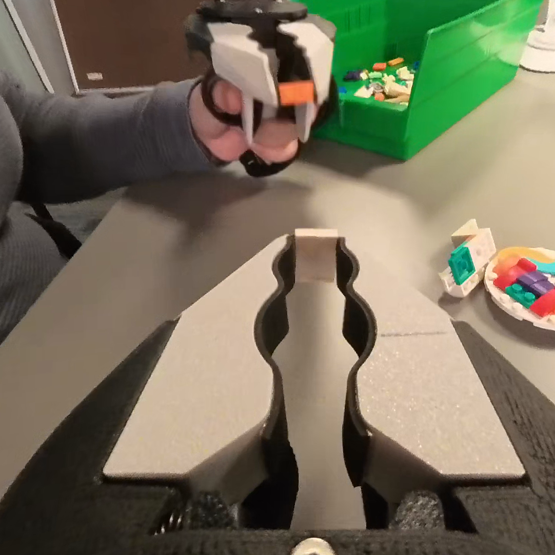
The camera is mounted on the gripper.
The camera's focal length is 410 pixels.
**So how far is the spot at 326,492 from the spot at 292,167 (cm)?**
Approximately 28 cm

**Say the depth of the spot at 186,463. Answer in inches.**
Approximately 3 in

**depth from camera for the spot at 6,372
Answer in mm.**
Approximately 234 mm

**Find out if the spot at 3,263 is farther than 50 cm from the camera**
No

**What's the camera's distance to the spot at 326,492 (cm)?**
Approximately 16 cm

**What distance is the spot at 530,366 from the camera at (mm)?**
Approximately 188 mm

